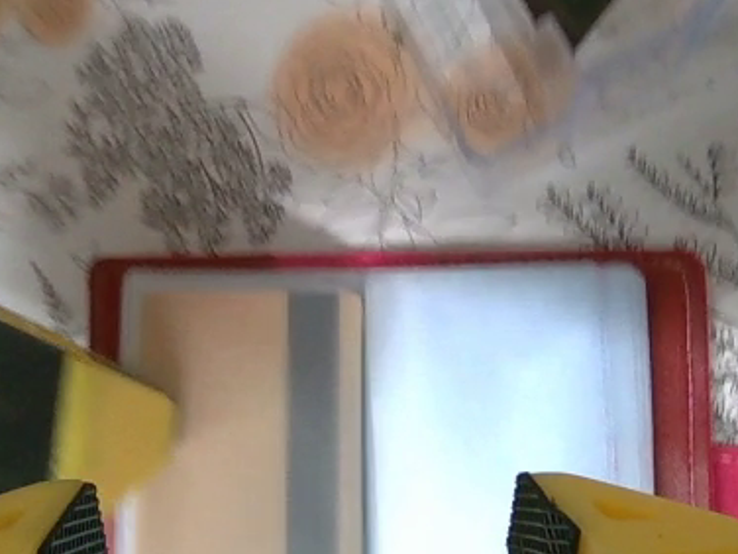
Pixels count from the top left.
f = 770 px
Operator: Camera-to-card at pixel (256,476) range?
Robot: 185 mm.
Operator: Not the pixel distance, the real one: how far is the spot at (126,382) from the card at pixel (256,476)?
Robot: 51 mm.
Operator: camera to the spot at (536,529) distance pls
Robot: 91 mm.
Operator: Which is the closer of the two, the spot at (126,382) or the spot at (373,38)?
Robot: The spot at (126,382).
